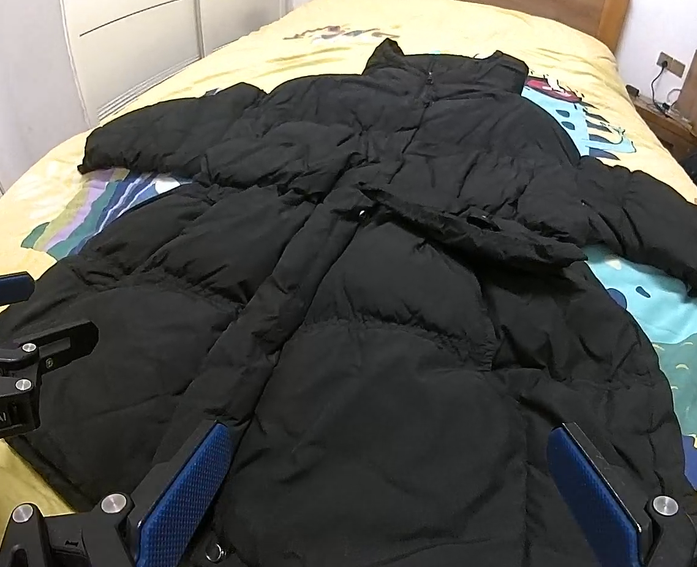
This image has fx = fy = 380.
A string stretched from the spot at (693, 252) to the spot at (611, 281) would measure 14.4 cm.
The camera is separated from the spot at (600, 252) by 36.2 cm.
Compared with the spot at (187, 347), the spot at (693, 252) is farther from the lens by 7.7 cm.
